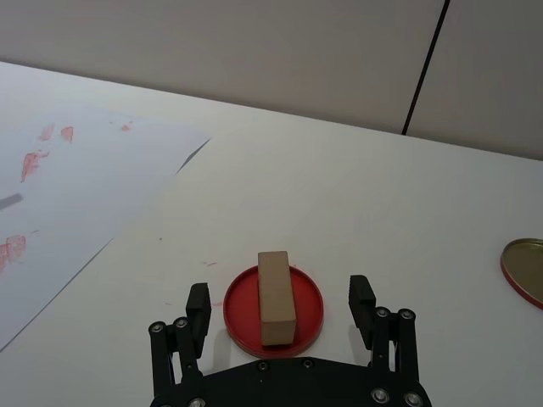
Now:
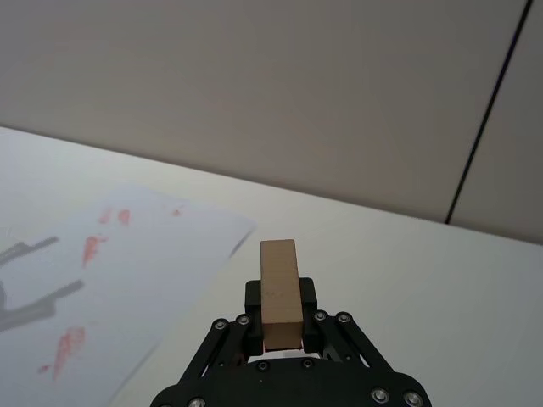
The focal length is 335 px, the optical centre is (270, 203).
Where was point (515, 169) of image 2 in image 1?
[470, 71]
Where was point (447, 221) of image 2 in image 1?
[404, 132]
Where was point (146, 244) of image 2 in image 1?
[92, 159]
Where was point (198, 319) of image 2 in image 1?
[147, 224]
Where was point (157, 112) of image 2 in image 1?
[98, 20]
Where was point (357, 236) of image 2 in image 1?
[313, 147]
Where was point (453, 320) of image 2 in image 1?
[401, 218]
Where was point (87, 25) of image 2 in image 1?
out of view
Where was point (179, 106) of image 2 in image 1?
[121, 11]
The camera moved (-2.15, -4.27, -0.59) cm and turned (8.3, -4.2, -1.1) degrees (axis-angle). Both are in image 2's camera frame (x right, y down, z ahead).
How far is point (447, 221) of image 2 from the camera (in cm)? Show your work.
Match in image 1: (404, 132)
Lens distortion: small
With the camera's turn undone = (404, 132) rotated by (-8.3, 4.2, 1.1) degrees = (431, 183)
Shift in y = 183 − 221 = -38 px
Pixels from centre = 183 − 203 = -20 px
Depth = (focal length × move down − pixels from centre × move ahead) ÷ shift = (335 × (-4.27) − (-20) × (-0.59)) ÷ (-38) = (-1430.45 − 11.8) ÷ (-38) = -1442.25 ÷ (-38) = 38.0 cm
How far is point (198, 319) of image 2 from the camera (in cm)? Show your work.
Match in image 1: (147, 224)
Lens distortion: small
With the camera's turn undone = (147, 224) rotated by (-8.3, 4.2, 1.1) degrees = (171, 270)
Shift in y = 270 − 319 = -49 px
Pixels from centre = 270 − 203 = 67 px
Depth = (focal length × move down − pixels from centre × move ahead) ÷ shift = (335 × (-4.27) − 67 × (-0.59)) ÷ (-49) = (-1430.45 − (-39.53)) ÷ (-49) = -1390.92 ÷ (-49) = 28.4 cm
